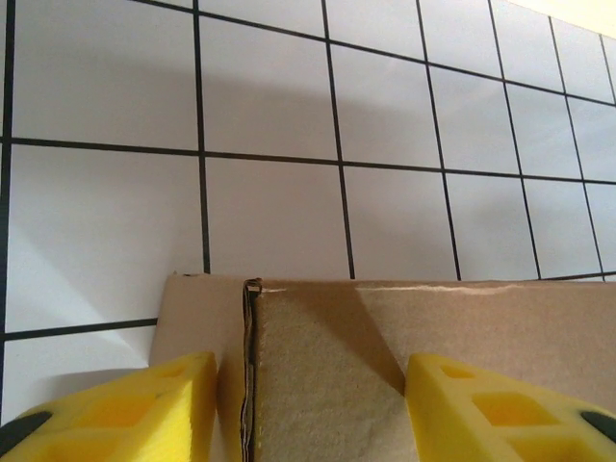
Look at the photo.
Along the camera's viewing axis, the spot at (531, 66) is 40.3 centimetres out.
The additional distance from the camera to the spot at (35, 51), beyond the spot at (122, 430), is 15.0 centimetres.
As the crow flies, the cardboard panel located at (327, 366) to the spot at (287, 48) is 25.6 centimetres.
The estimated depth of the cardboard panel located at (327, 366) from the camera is 8.3 centimetres.
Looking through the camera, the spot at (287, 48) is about 27.8 centimetres away.
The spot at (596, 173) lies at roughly 41.8 centimetres from the camera.
